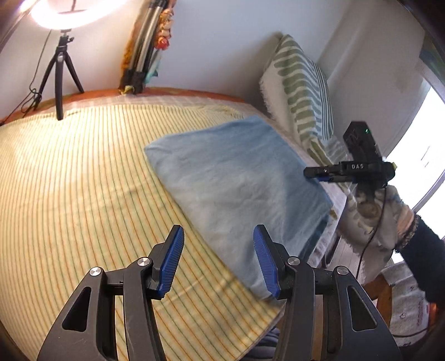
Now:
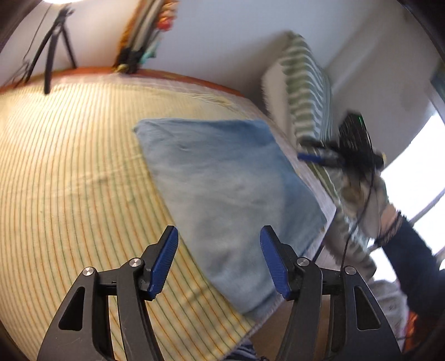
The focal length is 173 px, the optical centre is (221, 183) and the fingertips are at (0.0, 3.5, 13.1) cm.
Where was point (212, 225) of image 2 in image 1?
[221, 225]
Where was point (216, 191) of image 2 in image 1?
[220, 193]
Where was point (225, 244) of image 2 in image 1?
[235, 241]
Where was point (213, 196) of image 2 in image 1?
[218, 199]
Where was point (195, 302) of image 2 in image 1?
[229, 289]
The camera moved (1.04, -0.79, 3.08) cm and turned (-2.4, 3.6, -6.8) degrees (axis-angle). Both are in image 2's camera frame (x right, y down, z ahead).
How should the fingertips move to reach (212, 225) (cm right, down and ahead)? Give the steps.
Match in image 1: (221, 225)
Lens distortion: small
Corrected for the turn = (221, 225) rotated by (2.4, -3.6, 6.8) degrees = (206, 217)
Shift in y = 217 − 225 = -8 px, too small to triangulate
Estimated depth ≈ 19.3 cm
Right of the camera = (x − centre x) × depth / focal length = (212 − 221) × 19.3 / 173 = -1.0 cm
Down from the camera = (y − centre y) × depth / focal length = (225 − 183) × 19.3 / 173 = 4.7 cm
Offset = (right, down, depth) − fingertips = (-1.0, 4.7, 19.3) − (0.0, 3.5, 13.1) = (-1.0, 1.2, 6.2) cm
Is that point where the fingertips would close? no
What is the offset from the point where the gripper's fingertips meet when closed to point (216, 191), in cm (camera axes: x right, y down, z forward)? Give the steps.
Match in image 1: (220, 193)
Lens distortion: small
Corrected for the turn = (220, 193) rotated by (2.4, -3.6, 6.8) degrees = (208, 185)
Shift in x = 208 − 216 = -8 px, too small to triangulate
Estimated depth ≈ 21.6 cm
Right of the camera = (x − centre x) × depth / focal length = (216 − 221) × 21.6 / 173 = -0.6 cm
Down from the camera = (y − centre y) × depth / focal length = (191 − 183) × 21.6 / 173 = 1.0 cm
Offset = (right, down, depth) − fingertips = (-0.6, 1.0, 21.6) − (0.0, 3.5, 13.1) = (-0.6, -2.5, 8.5) cm
Is that point where the fingertips would close? no
